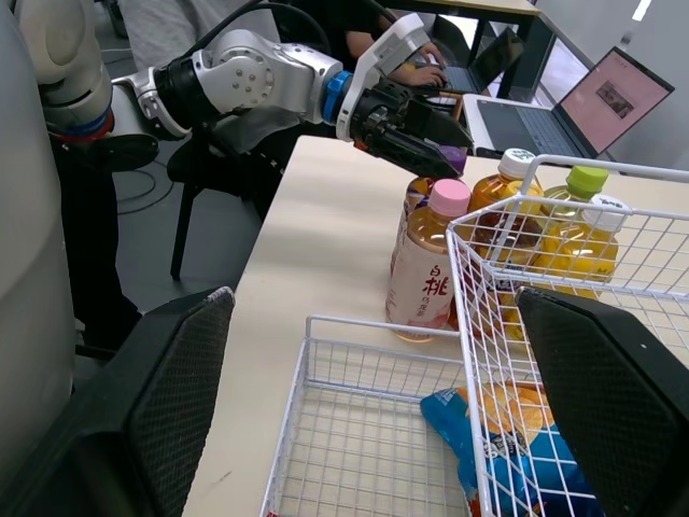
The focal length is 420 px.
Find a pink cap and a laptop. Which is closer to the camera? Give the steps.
Pink cap: pixel (450, 196), depth ≈ 33.3 cm
Laptop: pixel (620, 91), depth ≈ 115.0 cm
Depths: 33.3 < 115.0
Answer: pink cap
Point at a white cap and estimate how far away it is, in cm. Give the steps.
Location: (515, 162)
Opposite edges: (509, 177), (521, 149)
Size in the image = √((521 − 509)² + (177 − 149)²) = 30 px
True size ≈ 2.9 cm
Depth = focal length × true size ÷ size in the image = 420 × 2.9 ÷ 30 = 40.6 cm
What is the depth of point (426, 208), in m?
0.360
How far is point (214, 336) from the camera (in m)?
0.089
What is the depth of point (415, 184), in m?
0.388
